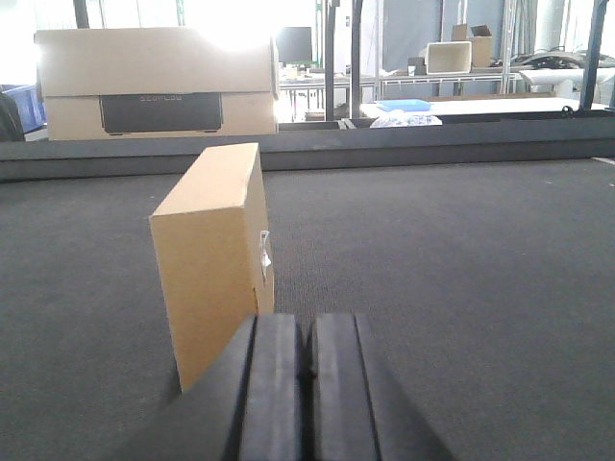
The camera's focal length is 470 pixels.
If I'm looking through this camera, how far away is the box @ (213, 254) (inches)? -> ~11.4 in
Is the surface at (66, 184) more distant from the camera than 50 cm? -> yes
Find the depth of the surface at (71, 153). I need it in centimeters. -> ~100.3 cm
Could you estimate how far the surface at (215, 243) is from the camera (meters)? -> ~0.289 m
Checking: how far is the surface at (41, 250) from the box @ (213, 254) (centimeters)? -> ~45.5 cm
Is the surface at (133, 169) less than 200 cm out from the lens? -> yes
